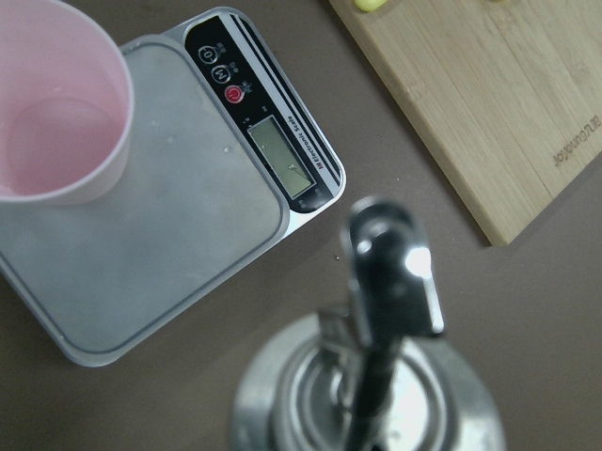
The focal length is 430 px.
Which is the more faraway one, the spot at pixel x=399, y=47 or the spot at pixel x=184, y=122? When the spot at pixel x=399, y=47 and the spot at pixel x=184, y=122 are compared by camera distance, the farther is the spot at pixel x=399, y=47.
Distance of the spot at pixel x=399, y=47 relative to the spot at pixel x=184, y=122 in centimeters? A straight line from the spot at pixel x=184, y=122 to the spot at pixel x=399, y=47 would be 17.5 cm long.
Is it the spot at pixel x=176, y=374 or the spot at pixel x=544, y=26 that's closer to the camera? Between the spot at pixel x=176, y=374 and the spot at pixel x=544, y=26, the one more in the foreground is the spot at pixel x=176, y=374.
Quick one: depth of the spot at pixel x=166, y=391 in centimeters? The distance from the camera to the spot at pixel x=166, y=391 is 27.6 cm.
What's the length of the vector from the spot at pixel x=176, y=374 to the spot at pixel x=562, y=25 in centimeters? The actual distance between the spot at pixel x=176, y=374 and the spot at pixel x=562, y=25 is close to 42.3 cm.
How far away does the spot at pixel x=214, y=369 sit from the point where this was shot in centimeters? The camera sees the spot at pixel x=214, y=369 at a depth of 28.6 cm.
